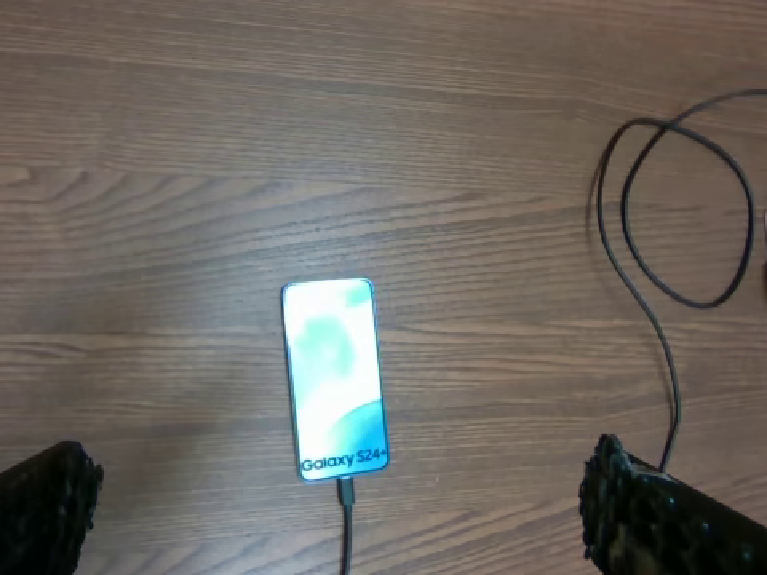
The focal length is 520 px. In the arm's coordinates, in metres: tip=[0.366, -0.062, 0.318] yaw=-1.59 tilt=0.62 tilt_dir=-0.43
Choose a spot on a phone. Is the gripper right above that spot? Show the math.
Phone: pixel (329, 309)
Spot straight below the gripper: (228, 373)
Gap right in the picture ≈ 0.079 m
Gap up in the picture ≈ 0.052 m
Picture right, in the arm's axes = (cos(yaw), sin(yaw)) = (cos(-1.59), sin(-1.59)) = (-0.019, -1.000)
Picture up, in the arm's axes = (-sin(yaw), cos(yaw)) = (1.000, -0.019)
Move = gap right × picture right + gap up × picture up = 0.079 × (-0.019, -1.000) + 0.052 × (1.000, -0.019) = (0.050, -0.080) m
Goal = tip + move = (0.366, -0.062) + (0.050, -0.080) = (0.416, -0.142) m
Length of the move = √(0.050² + (-0.080)²) = 0.094 m
Lined up (within 0.02 m)? 0.094 ≥ 0.02, so no
